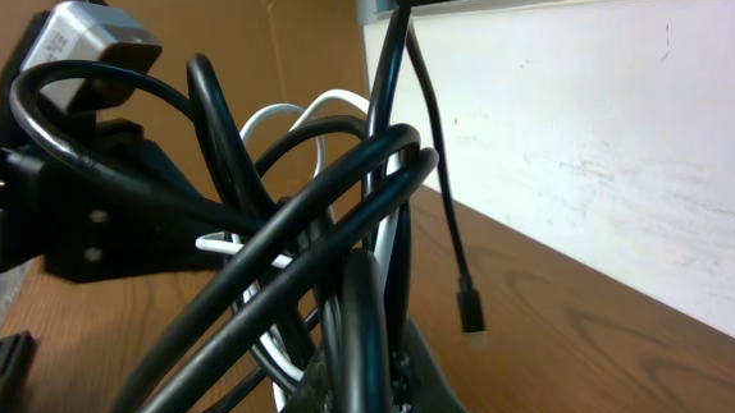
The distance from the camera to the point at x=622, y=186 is 524 millimeters.
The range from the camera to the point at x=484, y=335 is 499 millimeters.
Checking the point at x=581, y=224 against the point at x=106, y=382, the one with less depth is the point at x=106, y=382.
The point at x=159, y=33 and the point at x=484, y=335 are 829 millimeters apart.
